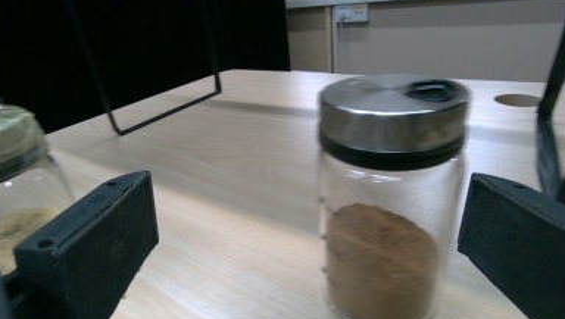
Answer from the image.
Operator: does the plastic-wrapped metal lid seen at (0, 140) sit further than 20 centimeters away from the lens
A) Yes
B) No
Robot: B)
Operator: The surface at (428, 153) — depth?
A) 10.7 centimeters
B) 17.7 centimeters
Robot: A)
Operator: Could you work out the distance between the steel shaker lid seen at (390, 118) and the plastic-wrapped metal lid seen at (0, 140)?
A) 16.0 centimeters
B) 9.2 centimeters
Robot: A)
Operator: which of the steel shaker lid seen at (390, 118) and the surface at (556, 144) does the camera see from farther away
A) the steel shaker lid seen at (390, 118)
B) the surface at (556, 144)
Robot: B)
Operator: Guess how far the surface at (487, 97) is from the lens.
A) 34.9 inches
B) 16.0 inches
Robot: B)
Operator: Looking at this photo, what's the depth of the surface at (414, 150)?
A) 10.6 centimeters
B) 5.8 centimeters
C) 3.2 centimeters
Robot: A)
